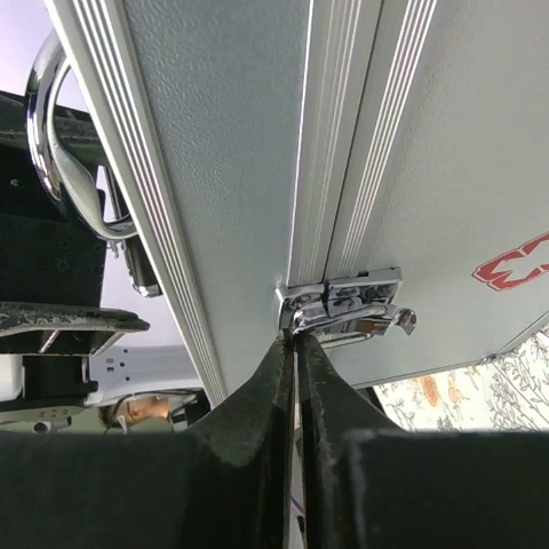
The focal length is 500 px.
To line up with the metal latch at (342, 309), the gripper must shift right.
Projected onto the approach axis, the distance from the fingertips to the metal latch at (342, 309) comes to 0.5cm.
